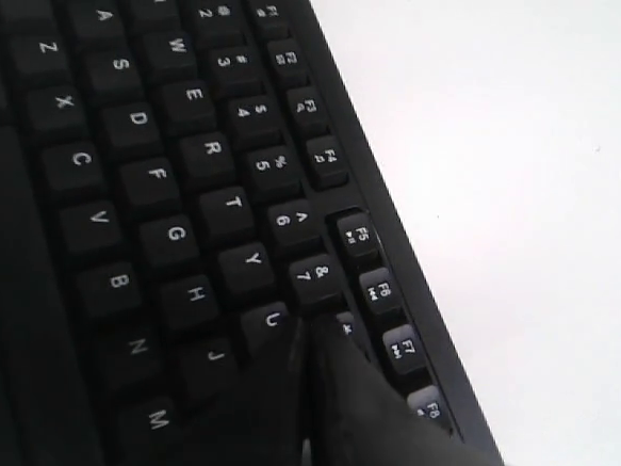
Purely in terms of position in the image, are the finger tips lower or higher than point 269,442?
higher
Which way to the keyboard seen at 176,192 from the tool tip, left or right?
left
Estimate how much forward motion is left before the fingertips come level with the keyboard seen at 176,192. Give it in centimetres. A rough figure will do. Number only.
5
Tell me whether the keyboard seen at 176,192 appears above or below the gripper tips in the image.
above
